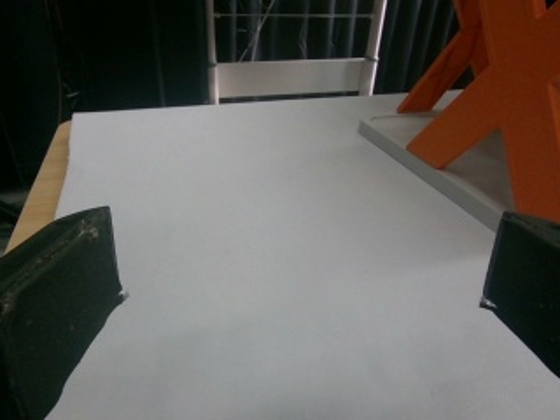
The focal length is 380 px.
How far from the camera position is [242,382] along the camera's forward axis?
138 millimetres

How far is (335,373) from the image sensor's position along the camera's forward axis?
0.470ft

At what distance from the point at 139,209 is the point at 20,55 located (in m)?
1.333

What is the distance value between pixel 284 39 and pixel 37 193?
6.507 feet

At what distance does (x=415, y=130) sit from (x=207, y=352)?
0.277m

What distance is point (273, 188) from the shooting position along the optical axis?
0.262 m

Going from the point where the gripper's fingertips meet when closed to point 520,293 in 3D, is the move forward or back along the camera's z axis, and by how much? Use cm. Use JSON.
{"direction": "back", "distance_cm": 2.9}

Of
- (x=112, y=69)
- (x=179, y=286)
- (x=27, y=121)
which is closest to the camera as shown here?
(x=179, y=286)

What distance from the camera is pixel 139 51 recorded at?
5.174ft

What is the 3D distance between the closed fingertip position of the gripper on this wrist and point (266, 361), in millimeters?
61

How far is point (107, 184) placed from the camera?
257 millimetres

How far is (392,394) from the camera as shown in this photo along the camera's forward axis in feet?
0.450

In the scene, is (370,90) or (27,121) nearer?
(27,121)

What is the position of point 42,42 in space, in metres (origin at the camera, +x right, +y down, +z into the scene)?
(-0.777, -0.547, 1.206)

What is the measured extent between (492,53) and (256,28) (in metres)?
1.916

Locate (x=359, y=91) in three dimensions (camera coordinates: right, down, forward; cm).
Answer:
(39.7, -59.2, 191.8)

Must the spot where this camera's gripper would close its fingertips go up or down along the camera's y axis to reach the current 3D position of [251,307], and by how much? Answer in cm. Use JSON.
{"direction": "down", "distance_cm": 3.6}

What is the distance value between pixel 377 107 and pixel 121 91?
149.6 centimetres

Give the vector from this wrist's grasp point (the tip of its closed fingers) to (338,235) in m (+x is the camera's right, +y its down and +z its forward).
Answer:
(0.028, 0.007, 0.106)

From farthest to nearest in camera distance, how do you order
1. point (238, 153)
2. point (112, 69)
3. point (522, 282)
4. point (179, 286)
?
1. point (112, 69)
2. point (238, 153)
3. point (179, 286)
4. point (522, 282)

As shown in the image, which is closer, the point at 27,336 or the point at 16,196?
the point at 27,336

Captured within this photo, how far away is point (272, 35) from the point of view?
78.94 inches

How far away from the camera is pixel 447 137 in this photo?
256 mm

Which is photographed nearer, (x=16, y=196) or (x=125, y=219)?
(x=125, y=219)

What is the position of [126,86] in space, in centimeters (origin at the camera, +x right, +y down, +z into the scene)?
(-66.7, -53.7, 162.4)

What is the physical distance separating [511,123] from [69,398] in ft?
0.801

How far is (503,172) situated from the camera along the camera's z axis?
27.9 centimetres
